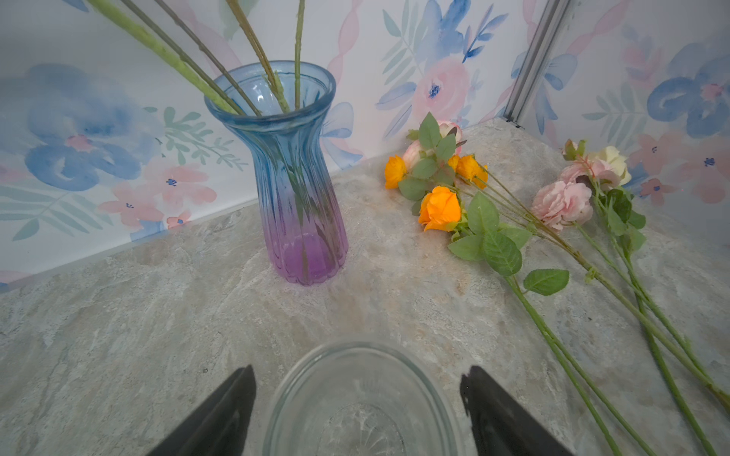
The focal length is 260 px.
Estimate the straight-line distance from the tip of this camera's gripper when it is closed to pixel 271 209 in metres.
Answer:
0.206

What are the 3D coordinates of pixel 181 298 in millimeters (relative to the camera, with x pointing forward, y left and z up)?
(335, 233, -80)

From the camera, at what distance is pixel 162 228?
424 millimetres

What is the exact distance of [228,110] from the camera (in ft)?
0.613

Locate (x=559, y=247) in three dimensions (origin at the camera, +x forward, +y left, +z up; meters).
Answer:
(0.378, -0.297, -0.020)

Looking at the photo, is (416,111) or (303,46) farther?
(416,111)

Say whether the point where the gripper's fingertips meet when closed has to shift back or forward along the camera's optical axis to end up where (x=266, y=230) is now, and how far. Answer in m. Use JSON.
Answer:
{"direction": "forward", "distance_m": 0.197}

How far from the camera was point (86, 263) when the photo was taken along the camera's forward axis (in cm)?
37.1

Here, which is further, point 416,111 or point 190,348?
point 416,111

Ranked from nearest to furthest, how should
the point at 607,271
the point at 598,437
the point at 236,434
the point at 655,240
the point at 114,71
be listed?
the point at 236,434 < the point at 598,437 < the point at 114,71 < the point at 607,271 < the point at 655,240

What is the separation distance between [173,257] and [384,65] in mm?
438

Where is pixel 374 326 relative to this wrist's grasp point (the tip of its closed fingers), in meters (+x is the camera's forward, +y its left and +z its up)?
(0.215, -0.020, -0.055)

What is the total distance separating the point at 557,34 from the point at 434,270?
1.794 ft

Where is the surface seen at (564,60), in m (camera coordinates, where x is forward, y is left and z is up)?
(0.528, -0.425, 0.335)

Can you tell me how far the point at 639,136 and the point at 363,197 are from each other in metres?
0.518

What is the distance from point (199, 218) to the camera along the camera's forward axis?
43.6cm

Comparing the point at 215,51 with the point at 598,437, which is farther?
the point at 215,51

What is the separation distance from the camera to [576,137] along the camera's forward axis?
0.556 meters

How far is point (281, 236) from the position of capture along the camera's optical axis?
283 millimetres

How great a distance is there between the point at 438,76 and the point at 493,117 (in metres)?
0.239

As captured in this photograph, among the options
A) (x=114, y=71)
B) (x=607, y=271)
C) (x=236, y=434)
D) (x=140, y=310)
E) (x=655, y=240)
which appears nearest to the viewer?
(x=236, y=434)

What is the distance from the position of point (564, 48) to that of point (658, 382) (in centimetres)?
56.9

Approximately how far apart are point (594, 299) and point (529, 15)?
510 millimetres

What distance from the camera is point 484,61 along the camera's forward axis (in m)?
0.524

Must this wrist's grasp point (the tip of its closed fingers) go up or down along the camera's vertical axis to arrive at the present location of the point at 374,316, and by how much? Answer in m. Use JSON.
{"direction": "down", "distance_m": 0.045}

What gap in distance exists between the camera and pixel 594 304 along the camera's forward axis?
1.063ft

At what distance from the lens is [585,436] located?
0.243 meters
